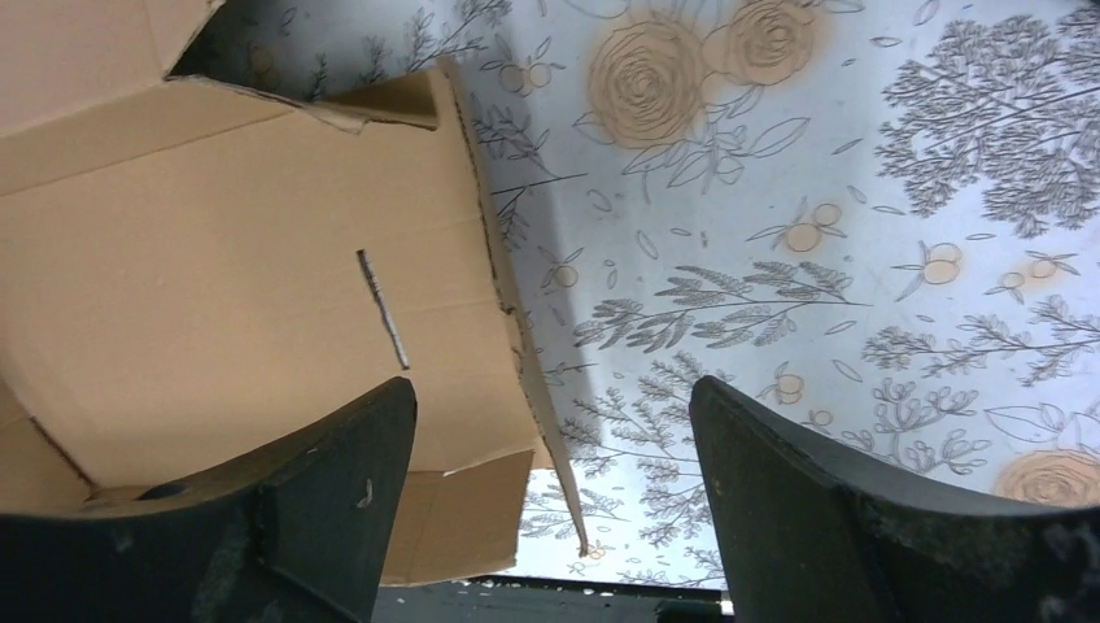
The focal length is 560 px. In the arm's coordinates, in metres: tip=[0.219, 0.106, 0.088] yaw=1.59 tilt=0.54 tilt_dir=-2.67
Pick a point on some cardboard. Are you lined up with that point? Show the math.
Cardboard: at (253, 258)
Spot straight below the gripper: (607, 283)
Offset right in the picture ≈ -0.160 m
Offset up in the picture ≈ 0.003 m
Picture right, in the arm's axes = (cos(yaw), sin(yaw)) = (cos(1.59), sin(1.59)) = (-0.019, 1.000)
Picture up, in the arm's axes = (-sin(yaw), cos(yaw)) = (-1.000, -0.019)
Move = offset right × picture right + offset up × picture up = -0.160 × (-0.019, 1.000) + 0.003 × (-1.000, -0.019) = (0.000, -0.160) m
New position = tip + move = (0.219, 0.106) + (0.000, -0.160) = (0.219, -0.054) m
Distance to move = √(0.000² + (-0.160)²) = 0.160 m
Lined up (within 0.02 m)? 0.160 ≥ 0.02, so no
